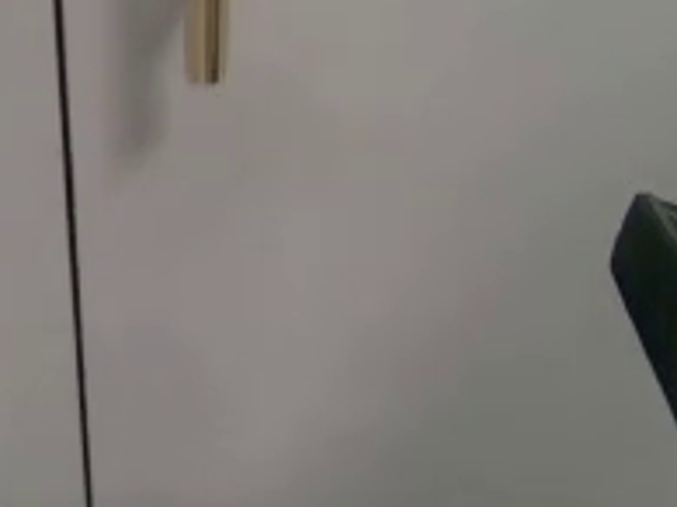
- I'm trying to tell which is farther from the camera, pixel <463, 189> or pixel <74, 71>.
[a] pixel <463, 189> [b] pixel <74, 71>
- [a] pixel <463, 189>
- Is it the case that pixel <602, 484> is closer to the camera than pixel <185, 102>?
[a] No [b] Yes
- [a] No
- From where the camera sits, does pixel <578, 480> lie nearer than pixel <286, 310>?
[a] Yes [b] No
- [b] No
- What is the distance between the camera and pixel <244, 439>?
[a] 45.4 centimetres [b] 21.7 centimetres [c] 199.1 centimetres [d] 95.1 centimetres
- [a] 45.4 centimetres
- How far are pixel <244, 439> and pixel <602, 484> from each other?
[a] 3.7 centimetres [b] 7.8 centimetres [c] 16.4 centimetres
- [c] 16.4 centimetres
